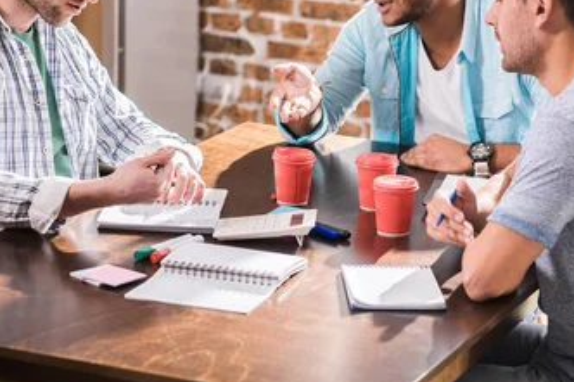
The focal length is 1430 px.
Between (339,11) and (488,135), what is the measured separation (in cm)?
243

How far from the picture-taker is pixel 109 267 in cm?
234

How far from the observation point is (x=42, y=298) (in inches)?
86.6

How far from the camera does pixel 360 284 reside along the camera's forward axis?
229 cm

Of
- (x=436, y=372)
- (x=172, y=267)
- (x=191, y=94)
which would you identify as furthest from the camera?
(x=191, y=94)

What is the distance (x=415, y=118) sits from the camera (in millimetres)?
3384

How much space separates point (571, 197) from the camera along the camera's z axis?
2.16m

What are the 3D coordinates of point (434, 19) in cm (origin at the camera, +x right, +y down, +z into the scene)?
(35, -40, 336)

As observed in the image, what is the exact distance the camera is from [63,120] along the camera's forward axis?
290 cm

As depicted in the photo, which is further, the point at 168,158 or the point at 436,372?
the point at 168,158

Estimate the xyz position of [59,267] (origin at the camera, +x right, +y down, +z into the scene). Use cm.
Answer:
(-37, 12, 235)

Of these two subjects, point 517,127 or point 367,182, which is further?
point 517,127

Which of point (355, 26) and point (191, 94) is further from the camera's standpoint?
point (191, 94)

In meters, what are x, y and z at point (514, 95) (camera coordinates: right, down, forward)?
(0.51, -0.22, 3.23)

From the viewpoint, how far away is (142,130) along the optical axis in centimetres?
310

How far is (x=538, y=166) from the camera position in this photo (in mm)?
2169

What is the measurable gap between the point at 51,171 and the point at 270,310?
823mm

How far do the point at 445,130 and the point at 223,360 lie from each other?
59.3 inches

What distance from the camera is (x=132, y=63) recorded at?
557 centimetres

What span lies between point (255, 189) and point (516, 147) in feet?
1.96

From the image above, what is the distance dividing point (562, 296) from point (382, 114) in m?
1.19

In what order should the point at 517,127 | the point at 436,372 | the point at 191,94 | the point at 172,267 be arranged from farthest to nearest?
the point at 191,94 → the point at 517,127 → the point at 172,267 → the point at 436,372

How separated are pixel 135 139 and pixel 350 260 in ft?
2.68
